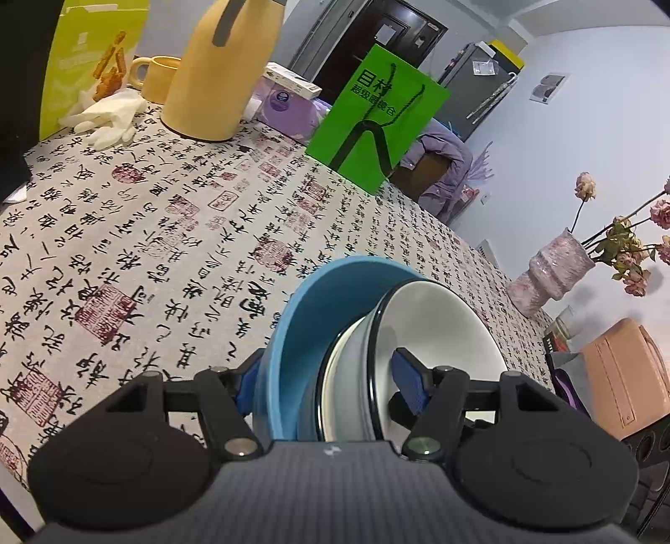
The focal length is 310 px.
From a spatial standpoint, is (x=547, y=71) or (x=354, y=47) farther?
(x=354, y=47)

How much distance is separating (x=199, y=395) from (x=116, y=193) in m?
0.319

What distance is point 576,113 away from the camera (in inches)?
49.46

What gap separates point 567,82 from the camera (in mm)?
1414

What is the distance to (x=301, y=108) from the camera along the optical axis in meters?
0.584

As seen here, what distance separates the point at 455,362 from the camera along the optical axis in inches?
6.30

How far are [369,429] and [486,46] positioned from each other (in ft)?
11.216

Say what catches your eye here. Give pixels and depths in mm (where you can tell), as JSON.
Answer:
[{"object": "blue bowl", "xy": [292, 317]}, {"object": "calligraphy-print cloth", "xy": [167, 234], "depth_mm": 292}, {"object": "yellow jug", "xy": [218, 70], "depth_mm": 361}, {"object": "black-rimmed white bowl", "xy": [440, 327], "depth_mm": 160}, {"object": "yellow mug", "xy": [154, 77], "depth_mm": 420}, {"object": "green paper bag", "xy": [372, 121], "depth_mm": 560}]

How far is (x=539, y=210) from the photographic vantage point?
4.426 ft

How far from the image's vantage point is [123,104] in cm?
33.6

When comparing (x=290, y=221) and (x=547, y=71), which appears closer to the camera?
(x=290, y=221)

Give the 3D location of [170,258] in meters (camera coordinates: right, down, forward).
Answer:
(-0.159, -0.019, 0.276)

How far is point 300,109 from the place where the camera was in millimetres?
586

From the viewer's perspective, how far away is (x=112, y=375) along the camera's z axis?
179 millimetres

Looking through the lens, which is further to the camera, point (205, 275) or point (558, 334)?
point (558, 334)

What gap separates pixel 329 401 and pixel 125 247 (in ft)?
0.837

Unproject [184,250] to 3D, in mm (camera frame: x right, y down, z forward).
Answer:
(-151, -29, 292)

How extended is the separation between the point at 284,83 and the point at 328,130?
139mm
